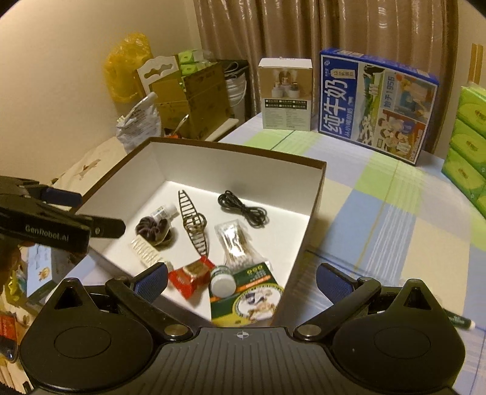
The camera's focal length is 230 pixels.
- Which half of the photo would a careless crop have to discard to lose the blue milk carton box seen at x=377, y=103, left or right?
= right
- Which side should I shove the yellow plastic bag seen at x=132, y=52 from, right or left, so it slides out of the frame across the closer side edge?
= right
- For someone behind the camera facing the same way, is the blue milk carton box seen at x=377, y=103 on their left-hand side?
= no
